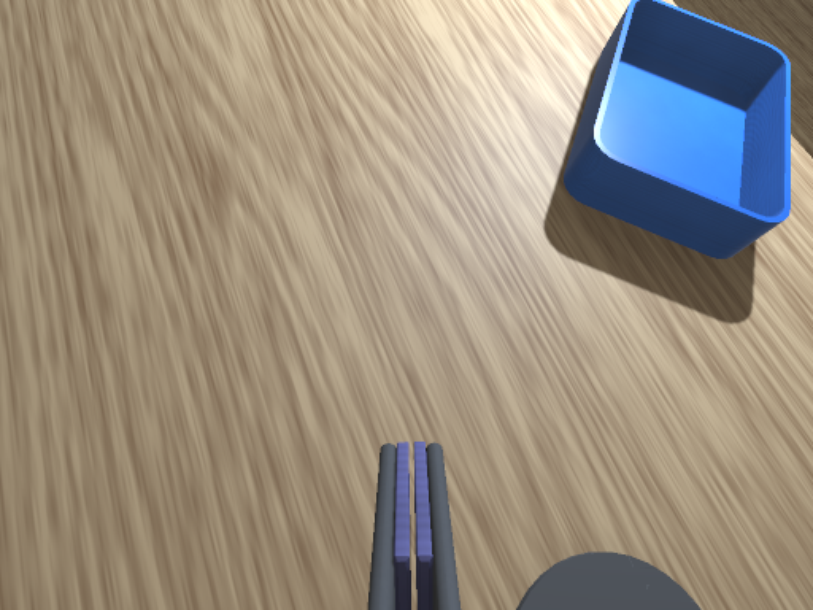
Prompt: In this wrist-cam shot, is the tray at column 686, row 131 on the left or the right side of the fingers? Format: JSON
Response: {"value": "right"}

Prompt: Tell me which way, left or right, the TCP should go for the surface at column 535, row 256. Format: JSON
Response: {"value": "right"}

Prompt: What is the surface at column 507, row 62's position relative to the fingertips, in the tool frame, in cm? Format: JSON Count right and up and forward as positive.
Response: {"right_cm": 7, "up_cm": 11, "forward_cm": 31}

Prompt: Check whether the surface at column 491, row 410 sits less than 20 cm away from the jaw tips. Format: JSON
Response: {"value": true}

